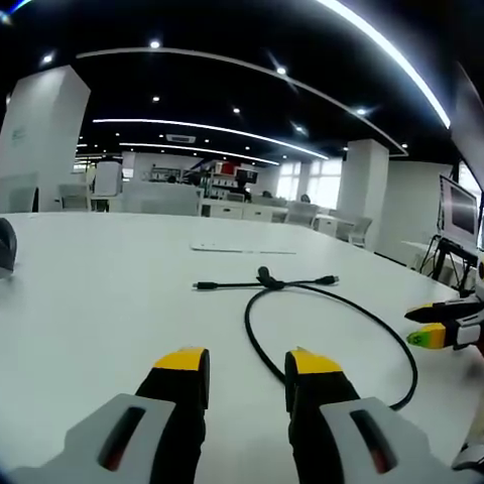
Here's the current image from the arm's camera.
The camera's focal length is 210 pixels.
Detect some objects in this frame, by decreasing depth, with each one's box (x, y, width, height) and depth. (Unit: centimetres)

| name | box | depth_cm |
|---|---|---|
| computer monitor | [236, 169, 22, 15] | 525.3 |
| office chair | [349, 217, 23, 31] | 334.6 |
| white cabinet | [314, 217, 24, 20] | 311.8 |
| office chair | [285, 202, 34, 26] | 277.6 |
| white cabinet | [243, 205, 30, 18] | 259.6 |
| white cabinet | [210, 205, 33, 15] | 249.3 |
| office chair | [58, 184, 31, 28] | 181.9 |
| office chair | [122, 180, 81, 36] | 103.3 |

